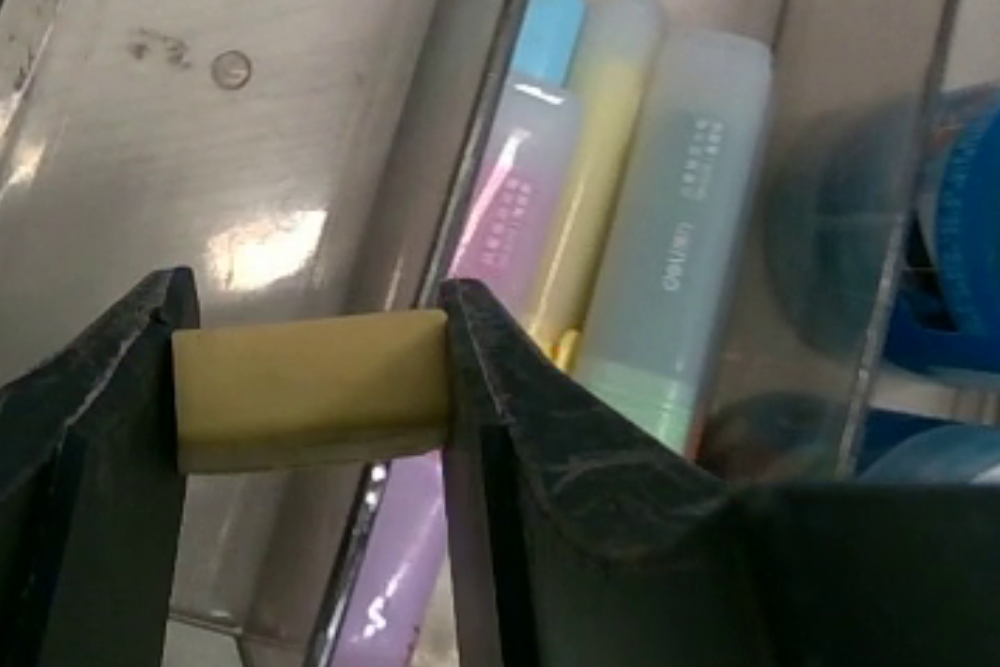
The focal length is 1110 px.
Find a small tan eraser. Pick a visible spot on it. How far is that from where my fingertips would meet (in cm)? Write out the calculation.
Where the fingertips would meet: pixel (319, 301), depth ≈ 14.9 cm
Small tan eraser: pixel (311, 392), depth ≈ 12.3 cm
Ahead = object depth - fingertip depth = 12.3 - 14.9 = -2.6 cm
Right of the fingertips ≈ 0.0 cm
Down from the fingertips ≈ 0.7 cm
Distance = √(ahead² + right² + down²) = √((-2.6)² + 0.0² + 0.7²) = 2.7 cm
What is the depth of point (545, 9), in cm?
22.4
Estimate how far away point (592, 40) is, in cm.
22.6
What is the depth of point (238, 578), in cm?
22.3
